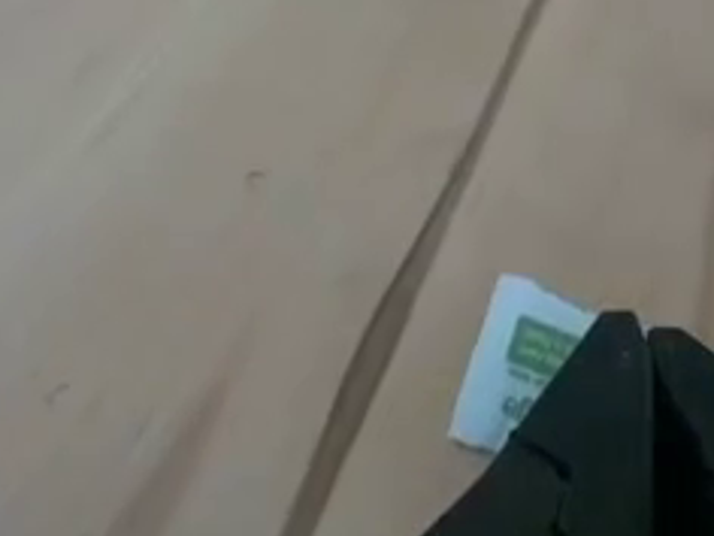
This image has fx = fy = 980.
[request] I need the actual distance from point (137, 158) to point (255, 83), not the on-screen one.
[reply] 2.7 cm
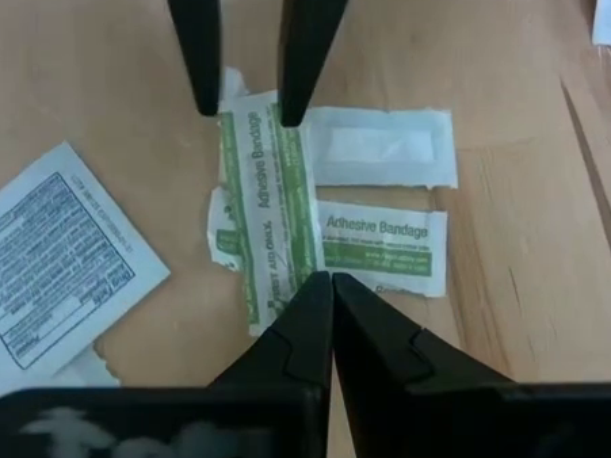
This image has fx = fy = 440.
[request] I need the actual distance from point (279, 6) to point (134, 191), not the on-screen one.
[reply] 6.6 cm
